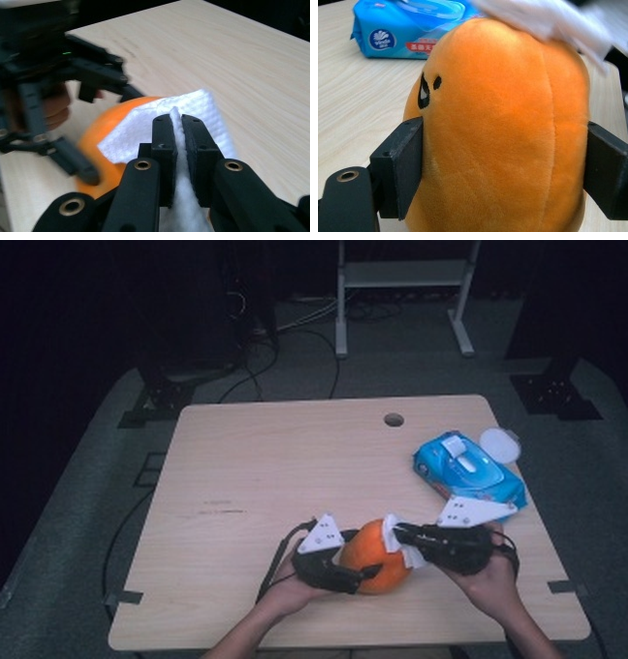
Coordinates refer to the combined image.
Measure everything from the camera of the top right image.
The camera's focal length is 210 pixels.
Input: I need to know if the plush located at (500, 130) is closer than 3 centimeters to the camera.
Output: nope
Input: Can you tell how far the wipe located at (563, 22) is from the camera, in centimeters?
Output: 7.3 centimeters
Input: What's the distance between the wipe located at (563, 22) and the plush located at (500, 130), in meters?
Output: 0.045 meters
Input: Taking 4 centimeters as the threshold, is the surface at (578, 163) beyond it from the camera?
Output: yep
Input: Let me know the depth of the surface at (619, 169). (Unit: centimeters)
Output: 5.9 centimeters
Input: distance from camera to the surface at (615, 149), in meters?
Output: 0.061 meters
